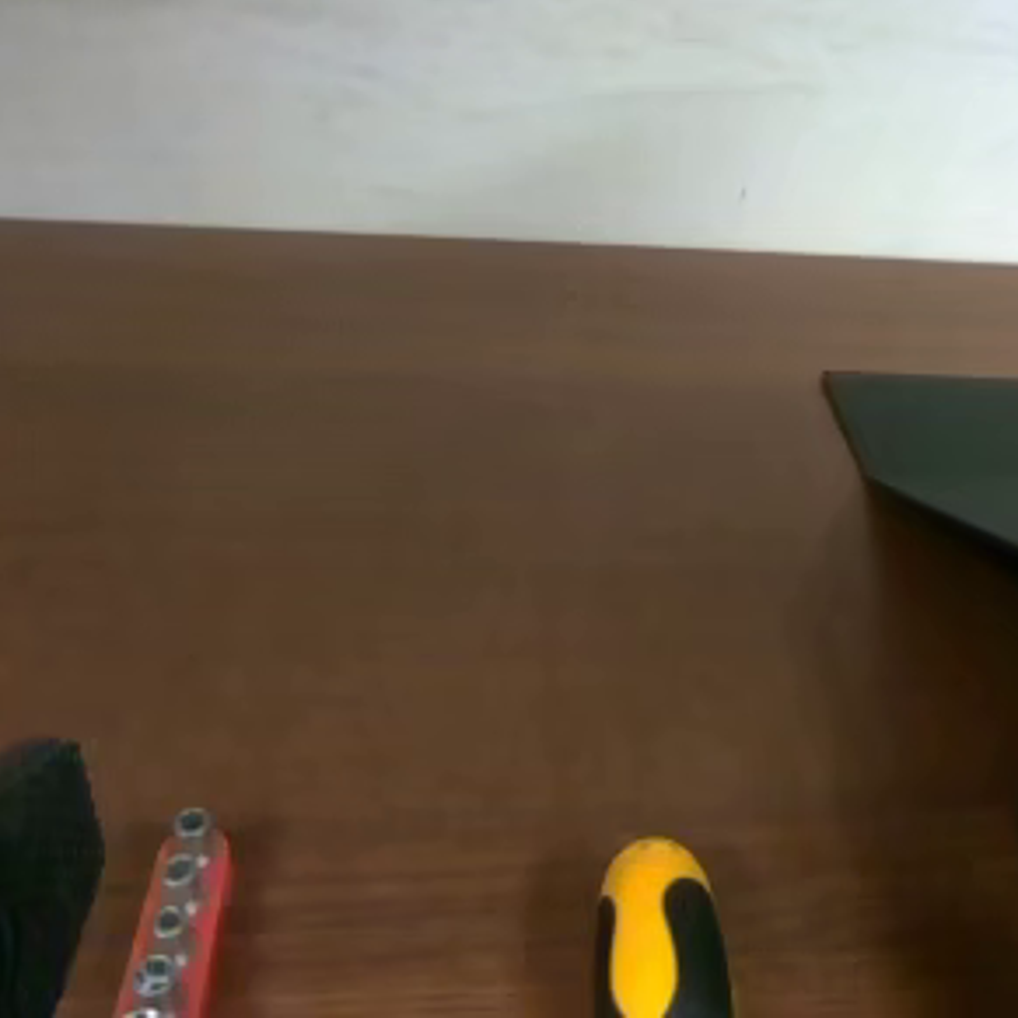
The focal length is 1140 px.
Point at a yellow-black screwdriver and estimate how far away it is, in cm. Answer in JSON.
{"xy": [662, 960], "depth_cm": 23.4}
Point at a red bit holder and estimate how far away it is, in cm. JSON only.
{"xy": [190, 890], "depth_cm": 25.4}
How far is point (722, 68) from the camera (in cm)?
59.5
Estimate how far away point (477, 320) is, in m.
0.543
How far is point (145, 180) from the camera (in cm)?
59.2
